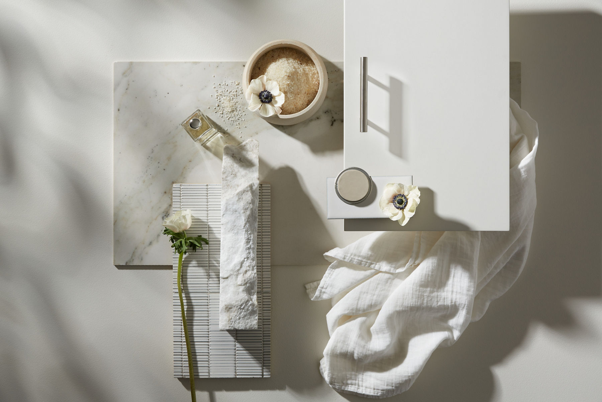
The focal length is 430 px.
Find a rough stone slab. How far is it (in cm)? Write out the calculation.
Position in the image: (239, 236)
Edges: (236, 328), (243, 142)
Span in the image = √((243 - 236)² + (328 - 142)²) = 186 px
Physical span ≈ 26.0 cm
Distance = focal length × physical span / span in the image = 430 × 26.0 / 186 = 60.1 cm
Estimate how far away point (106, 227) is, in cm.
67.5
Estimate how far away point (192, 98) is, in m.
0.660
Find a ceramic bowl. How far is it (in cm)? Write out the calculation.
Position in the image: (320, 71)
Edges: (268, 42), (312, 115)
Span in the image = √((312 - 268)² + (115 - 42)²) = 85 px
Physical span ≈ 12.0 cm
Distance = focal length × physical span / span in the image = 430 × 12.0 / 85 = 60.7 cm
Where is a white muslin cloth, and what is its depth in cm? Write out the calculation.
Position in the image: (421, 285)
Edges: (325, 377), (537, 143)
Span in the image = √((537 - 325)² + (377 - 143)²) = 316 px
Physical span ≈ 44.5 cm
Distance = focal length × physical span / span in the image = 430 × 44.5 / 316 = 60.6 cm
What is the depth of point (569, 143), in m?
0.667
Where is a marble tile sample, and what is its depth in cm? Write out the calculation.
Position in the image: (191, 161)
Edges: (115, 134), (362, 233)
Span in the image = √((362 - 115)² + (233 - 134)²) = 266 px
Physical span ≈ 40.8 cm
Distance = focal length × physical span / span in the image = 430 × 40.8 / 266 = 66.0 cm
